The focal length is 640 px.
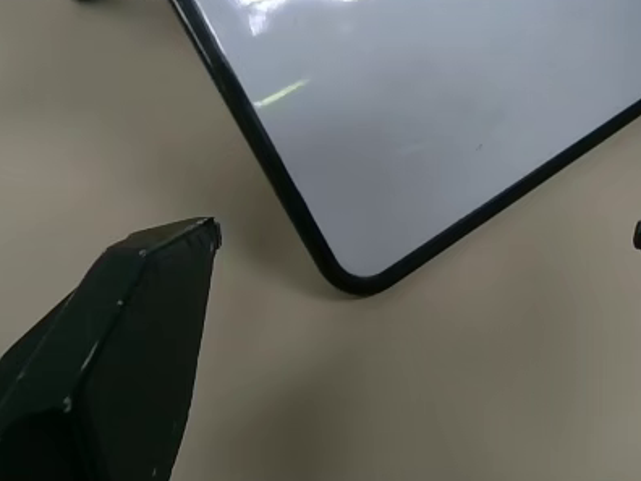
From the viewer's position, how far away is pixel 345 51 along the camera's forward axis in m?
0.159

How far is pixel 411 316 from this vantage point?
0.550 feet

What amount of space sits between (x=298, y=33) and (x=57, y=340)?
0.358 ft

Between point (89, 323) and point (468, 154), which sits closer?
point (89, 323)

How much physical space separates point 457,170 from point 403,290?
35 mm

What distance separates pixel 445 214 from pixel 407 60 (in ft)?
0.138

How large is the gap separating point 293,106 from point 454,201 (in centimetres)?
5.0

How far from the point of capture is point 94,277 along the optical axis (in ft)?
0.247

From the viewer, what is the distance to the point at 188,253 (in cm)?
9.3

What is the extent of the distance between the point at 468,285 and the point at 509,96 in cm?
5.4

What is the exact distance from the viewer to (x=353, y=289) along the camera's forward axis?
16.3 cm

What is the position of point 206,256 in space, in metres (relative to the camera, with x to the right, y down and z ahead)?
(-0.018, 0.002, 0.103)

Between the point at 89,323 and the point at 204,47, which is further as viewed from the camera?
the point at 204,47

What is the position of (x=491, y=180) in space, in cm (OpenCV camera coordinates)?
(4.7, -1.6, 17.3)

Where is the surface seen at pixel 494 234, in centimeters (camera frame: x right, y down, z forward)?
(4.9, -0.2, 17.8)

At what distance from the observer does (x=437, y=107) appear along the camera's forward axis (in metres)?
0.167

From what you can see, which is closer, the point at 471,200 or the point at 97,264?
the point at 97,264

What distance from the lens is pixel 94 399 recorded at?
0.065 metres

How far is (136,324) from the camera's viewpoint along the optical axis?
73 millimetres

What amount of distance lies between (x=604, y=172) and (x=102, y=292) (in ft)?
0.526

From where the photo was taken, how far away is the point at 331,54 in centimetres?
15.8
